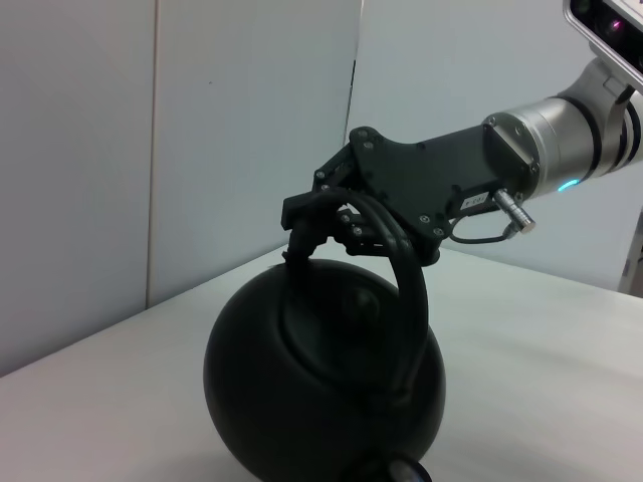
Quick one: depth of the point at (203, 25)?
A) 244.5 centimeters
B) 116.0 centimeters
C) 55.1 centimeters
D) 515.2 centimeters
C)
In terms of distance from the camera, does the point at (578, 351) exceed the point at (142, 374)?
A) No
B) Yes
B)
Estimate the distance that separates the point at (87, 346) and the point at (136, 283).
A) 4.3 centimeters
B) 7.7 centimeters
B)
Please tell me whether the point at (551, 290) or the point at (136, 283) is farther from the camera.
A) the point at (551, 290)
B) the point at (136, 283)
A)
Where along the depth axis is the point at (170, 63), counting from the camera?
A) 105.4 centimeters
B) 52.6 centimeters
B)
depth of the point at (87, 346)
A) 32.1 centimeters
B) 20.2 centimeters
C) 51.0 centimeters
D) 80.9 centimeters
C)
